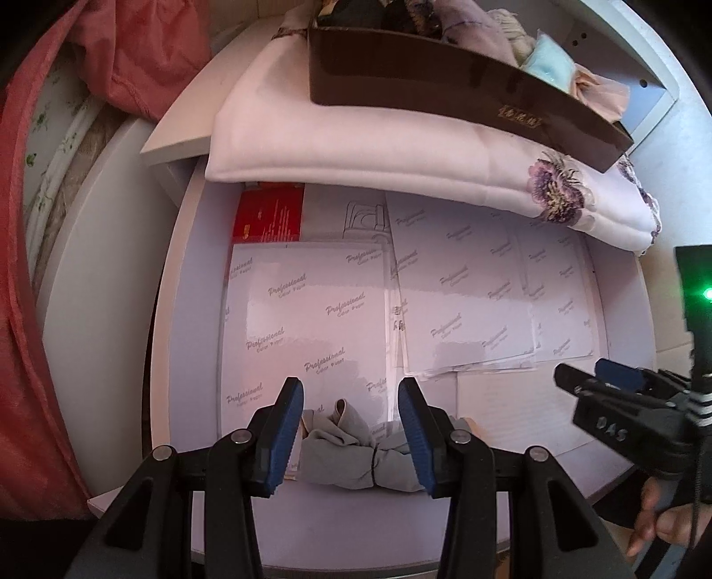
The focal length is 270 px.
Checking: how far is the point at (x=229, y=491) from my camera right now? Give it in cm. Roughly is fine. About 5 centimetres.
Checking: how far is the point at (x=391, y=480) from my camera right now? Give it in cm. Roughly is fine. About 16 centimetres.
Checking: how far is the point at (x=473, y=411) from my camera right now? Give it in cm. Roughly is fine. About 20 centimetres.
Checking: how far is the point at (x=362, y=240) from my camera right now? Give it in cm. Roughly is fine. About 24 centimetres.
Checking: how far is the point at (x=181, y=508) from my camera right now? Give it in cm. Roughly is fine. About 5 centimetres.
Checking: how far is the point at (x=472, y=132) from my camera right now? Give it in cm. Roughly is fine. About 13 centimetres.
